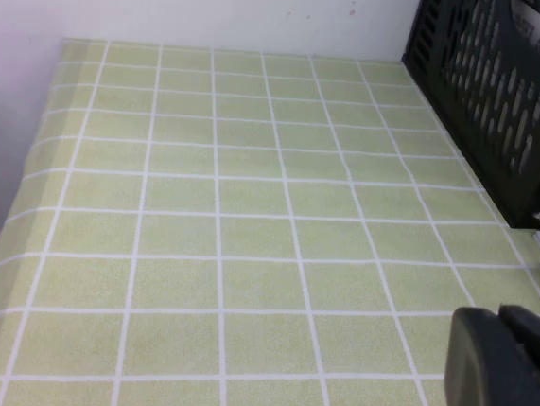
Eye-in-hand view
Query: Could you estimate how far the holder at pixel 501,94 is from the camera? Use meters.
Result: 0.382m
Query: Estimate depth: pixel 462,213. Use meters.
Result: 0.370m
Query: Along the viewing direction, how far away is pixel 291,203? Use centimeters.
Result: 35.3cm
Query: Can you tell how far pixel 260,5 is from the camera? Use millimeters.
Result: 477mm
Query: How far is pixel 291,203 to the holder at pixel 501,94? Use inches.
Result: 6.3in
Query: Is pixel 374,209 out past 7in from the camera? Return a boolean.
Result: true
